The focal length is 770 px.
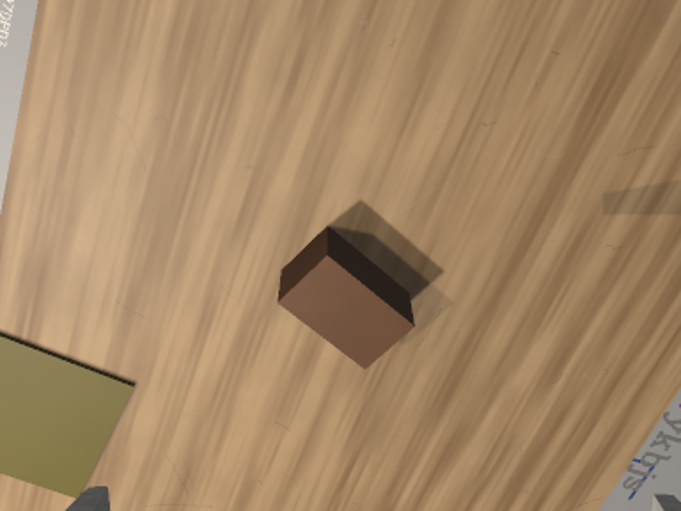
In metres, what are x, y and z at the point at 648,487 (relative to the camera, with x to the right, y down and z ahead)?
(0.171, 0.128, 0.428)

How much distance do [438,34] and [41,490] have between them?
0.312 m

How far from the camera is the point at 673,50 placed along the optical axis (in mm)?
311

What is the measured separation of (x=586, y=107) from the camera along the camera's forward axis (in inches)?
12.67

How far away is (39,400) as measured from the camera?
38.8 cm

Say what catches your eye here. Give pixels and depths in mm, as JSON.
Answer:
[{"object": "tile", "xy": [23, 410], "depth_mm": 391}, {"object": "block", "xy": [346, 298], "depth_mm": 332}]

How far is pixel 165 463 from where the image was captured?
413 millimetres

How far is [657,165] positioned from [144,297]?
23.9 cm

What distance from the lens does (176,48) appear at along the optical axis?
1.015ft

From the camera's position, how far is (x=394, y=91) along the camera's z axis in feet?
1.044

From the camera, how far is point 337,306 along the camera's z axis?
334mm

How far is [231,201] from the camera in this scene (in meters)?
0.341

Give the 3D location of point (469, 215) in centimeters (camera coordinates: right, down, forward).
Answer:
(5.8, -1.8, 34.5)
